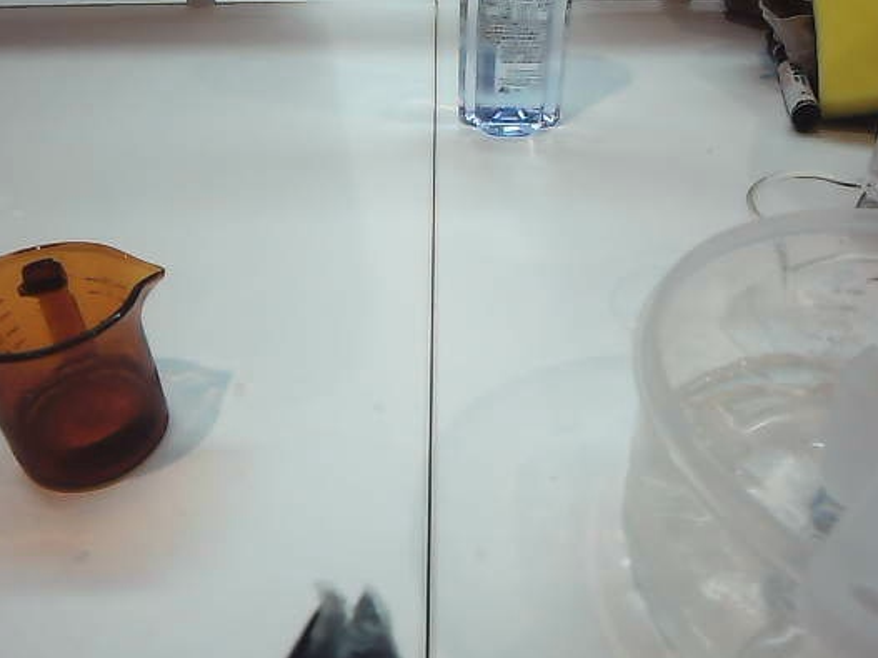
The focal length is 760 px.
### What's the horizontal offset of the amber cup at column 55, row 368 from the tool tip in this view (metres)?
0.097 m left.

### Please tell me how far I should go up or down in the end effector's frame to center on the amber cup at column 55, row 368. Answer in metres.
0.044 m down.

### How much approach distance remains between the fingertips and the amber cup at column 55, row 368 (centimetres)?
11.1 cm.

